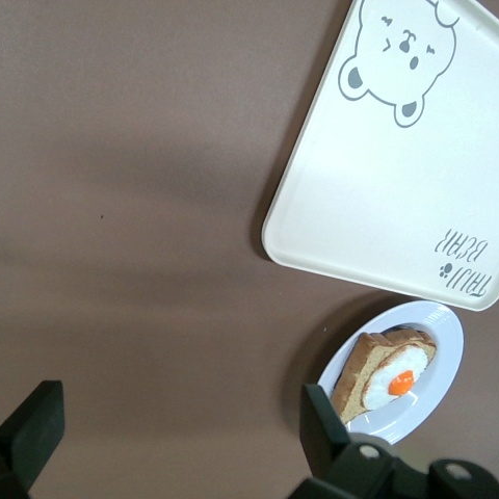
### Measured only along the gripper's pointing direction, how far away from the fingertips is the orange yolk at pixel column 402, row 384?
About 27 centimeters

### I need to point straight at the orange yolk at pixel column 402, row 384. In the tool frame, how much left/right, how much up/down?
23 centimeters right, 11 centimeters down

